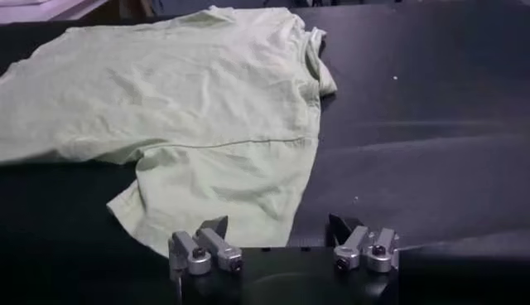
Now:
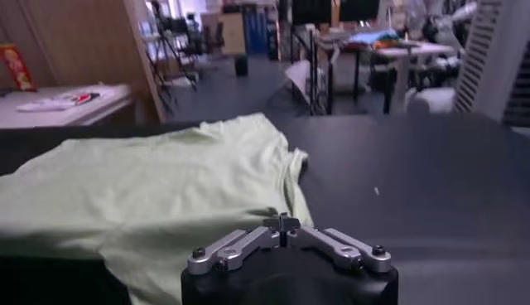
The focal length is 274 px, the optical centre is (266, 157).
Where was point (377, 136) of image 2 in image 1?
[394, 25]
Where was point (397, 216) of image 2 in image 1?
[414, 101]
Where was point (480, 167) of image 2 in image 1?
[502, 54]
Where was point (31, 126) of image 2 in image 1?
[6, 20]
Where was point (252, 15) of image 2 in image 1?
out of view
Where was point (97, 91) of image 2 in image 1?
out of view
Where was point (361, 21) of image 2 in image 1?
out of view
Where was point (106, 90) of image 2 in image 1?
out of view
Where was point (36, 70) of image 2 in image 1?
out of view
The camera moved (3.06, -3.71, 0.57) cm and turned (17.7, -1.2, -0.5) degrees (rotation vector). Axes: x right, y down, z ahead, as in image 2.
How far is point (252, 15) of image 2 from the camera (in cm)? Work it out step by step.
Match in image 1: out of view, so can't triangulate
Estimated depth ~ 656.0 cm
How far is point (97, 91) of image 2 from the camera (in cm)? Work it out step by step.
Match in image 1: out of view, so can't triangulate
Estimated depth ~ 109.1 cm
